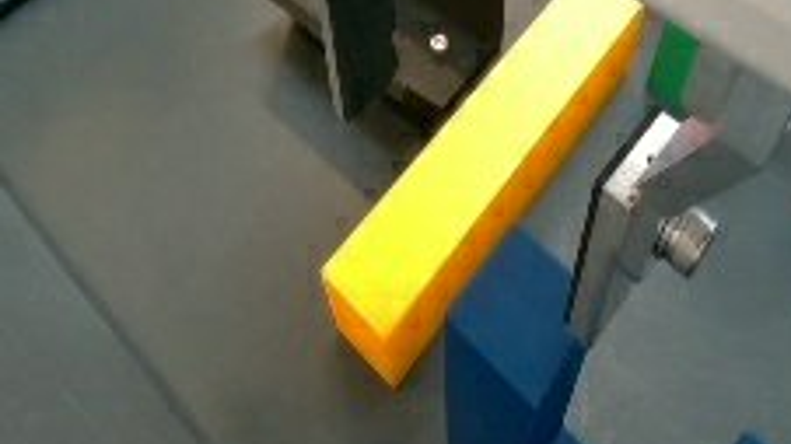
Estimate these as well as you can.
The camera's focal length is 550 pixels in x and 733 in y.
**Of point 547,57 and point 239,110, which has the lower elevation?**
Of point 547,57 and point 239,110, point 239,110 is lower.

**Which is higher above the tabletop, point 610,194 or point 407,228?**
The one that's higher is point 610,194.

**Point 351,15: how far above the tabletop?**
Relative to the tabletop, the height of point 351,15 is 135 millimeters.

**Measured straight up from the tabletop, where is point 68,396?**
Point 68,396 is 31 millimeters above the tabletop.

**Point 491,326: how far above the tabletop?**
Relative to the tabletop, the height of point 491,326 is 100 millimeters.

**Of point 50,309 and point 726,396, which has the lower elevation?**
The one that's lower is point 726,396.

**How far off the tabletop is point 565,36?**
Measured up from the tabletop, point 565,36 is at 37 millimeters.

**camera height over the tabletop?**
The camera is 223 millimeters above the tabletop.

